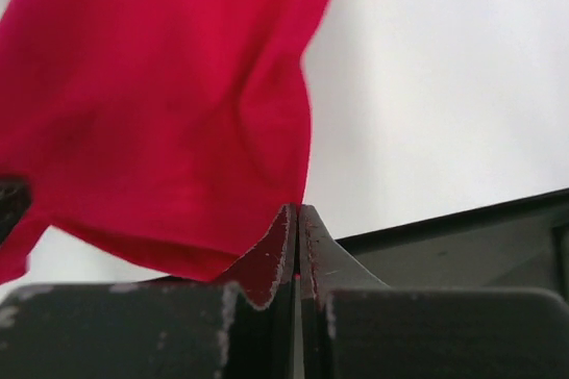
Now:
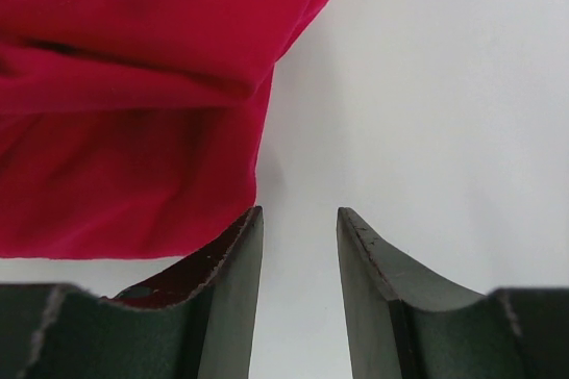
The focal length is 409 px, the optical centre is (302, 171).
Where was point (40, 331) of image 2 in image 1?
on the gripper
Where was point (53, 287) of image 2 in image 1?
on the gripper
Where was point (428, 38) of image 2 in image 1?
out of view
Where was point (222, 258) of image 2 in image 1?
on the gripper
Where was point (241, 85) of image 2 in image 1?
moved
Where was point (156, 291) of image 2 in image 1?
on the gripper
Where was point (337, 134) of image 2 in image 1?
out of view
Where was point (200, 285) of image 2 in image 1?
on the gripper
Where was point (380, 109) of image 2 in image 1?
out of view
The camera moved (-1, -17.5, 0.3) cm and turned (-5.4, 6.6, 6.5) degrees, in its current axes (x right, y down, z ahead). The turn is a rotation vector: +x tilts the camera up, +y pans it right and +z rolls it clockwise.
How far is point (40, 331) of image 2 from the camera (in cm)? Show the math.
In image 1: it moves with the camera, so can't triangulate
Depth by eye ≈ 3.2 cm
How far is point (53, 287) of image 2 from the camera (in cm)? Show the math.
In image 1: it moves with the camera, so can't triangulate
Depth by eye ≈ 3.5 cm
